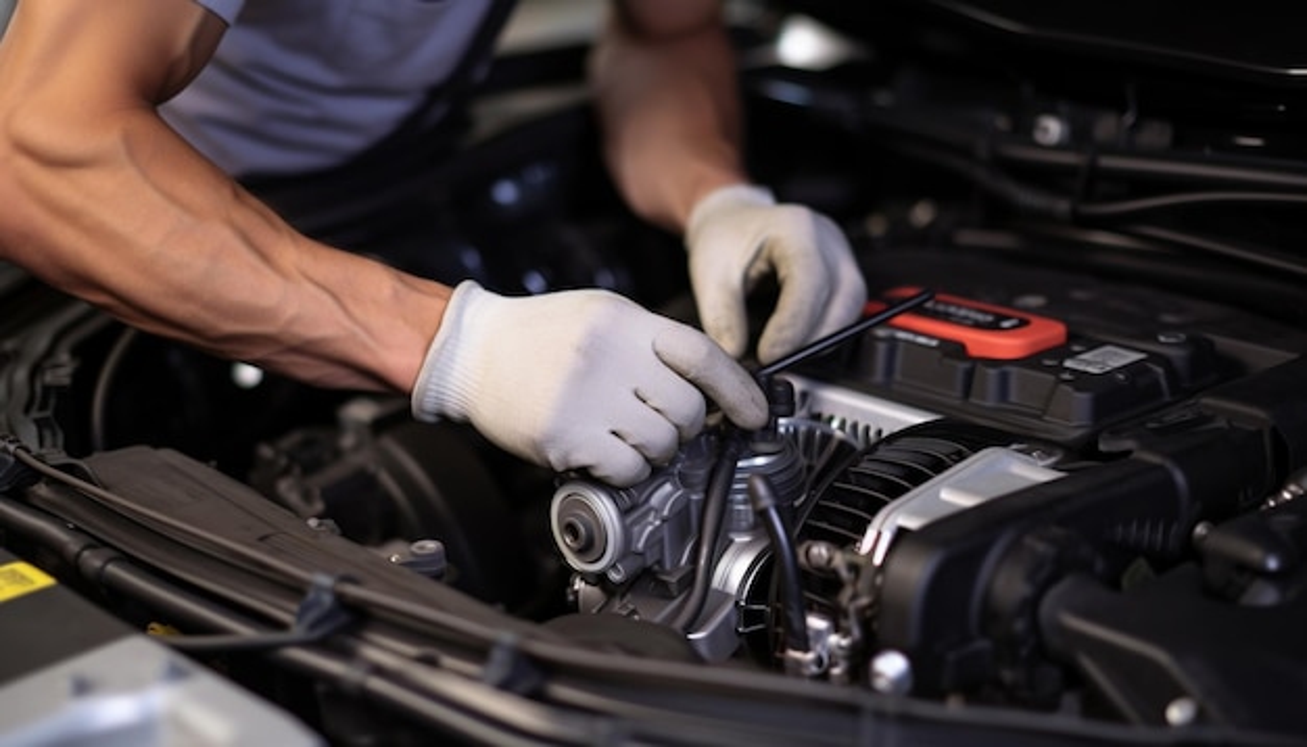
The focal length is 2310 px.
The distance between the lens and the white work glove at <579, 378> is 124 cm.
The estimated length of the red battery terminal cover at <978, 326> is 12 cm.
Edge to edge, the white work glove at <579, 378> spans 10 cm.
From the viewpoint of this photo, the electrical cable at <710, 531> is 122 cm away.
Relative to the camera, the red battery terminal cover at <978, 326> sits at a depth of 134 cm.
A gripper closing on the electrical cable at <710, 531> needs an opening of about 1 cm.
